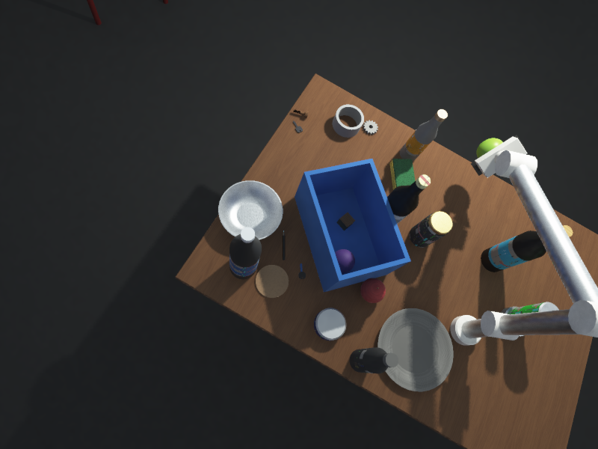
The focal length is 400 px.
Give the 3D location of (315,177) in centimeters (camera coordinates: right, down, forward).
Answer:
(4.4, -12.7, 109.1)

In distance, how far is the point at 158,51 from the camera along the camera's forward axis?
84.00 inches

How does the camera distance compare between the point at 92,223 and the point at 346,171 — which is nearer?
the point at 346,171

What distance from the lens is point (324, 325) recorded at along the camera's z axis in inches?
42.43

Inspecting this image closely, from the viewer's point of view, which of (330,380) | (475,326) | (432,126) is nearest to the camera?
(475,326)

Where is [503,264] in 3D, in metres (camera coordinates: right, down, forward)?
(0.598, 0.117, 1.177)

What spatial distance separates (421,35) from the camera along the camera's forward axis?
247.9 cm

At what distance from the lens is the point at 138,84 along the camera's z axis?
2050 mm

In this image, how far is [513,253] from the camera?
43.92 inches

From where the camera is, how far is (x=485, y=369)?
114.7 centimetres

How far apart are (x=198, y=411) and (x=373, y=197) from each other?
1.141 meters

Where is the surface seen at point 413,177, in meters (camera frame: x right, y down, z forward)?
(0.364, -0.148, 1.276)

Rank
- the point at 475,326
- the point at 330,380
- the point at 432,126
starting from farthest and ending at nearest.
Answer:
the point at 330,380 → the point at 432,126 → the point at 475,326

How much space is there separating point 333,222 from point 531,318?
0.565 m

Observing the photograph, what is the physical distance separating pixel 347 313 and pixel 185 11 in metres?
1.974

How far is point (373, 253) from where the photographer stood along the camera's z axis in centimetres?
120.2

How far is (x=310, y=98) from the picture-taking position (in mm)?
1348

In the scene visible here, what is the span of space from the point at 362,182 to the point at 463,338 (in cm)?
52.3

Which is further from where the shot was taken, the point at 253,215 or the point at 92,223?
the point at 92,223

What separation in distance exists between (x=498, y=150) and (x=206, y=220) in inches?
49.75

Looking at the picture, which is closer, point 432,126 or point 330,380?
point 432,126

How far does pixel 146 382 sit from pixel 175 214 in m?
0.727

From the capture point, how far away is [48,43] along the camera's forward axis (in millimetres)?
2044
